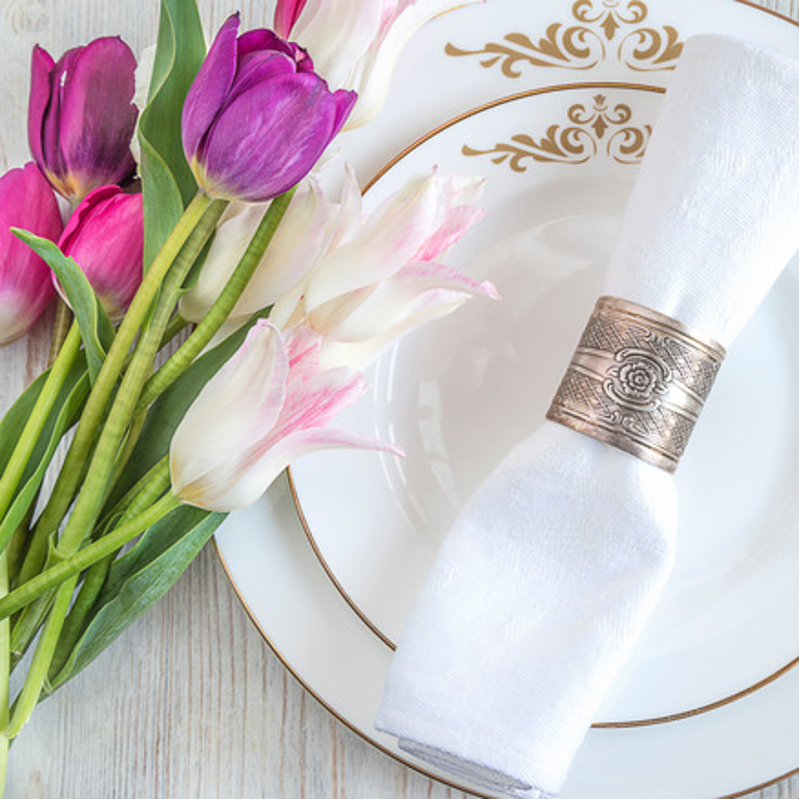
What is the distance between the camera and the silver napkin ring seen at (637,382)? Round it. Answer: 36 cm.
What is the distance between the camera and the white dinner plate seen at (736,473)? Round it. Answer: 41 cm.
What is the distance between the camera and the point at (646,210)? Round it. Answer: 38 cm.
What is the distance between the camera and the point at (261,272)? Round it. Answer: 37 cm.
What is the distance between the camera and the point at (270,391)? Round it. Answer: 31 cm.
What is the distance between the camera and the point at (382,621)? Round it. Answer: 39 cm.
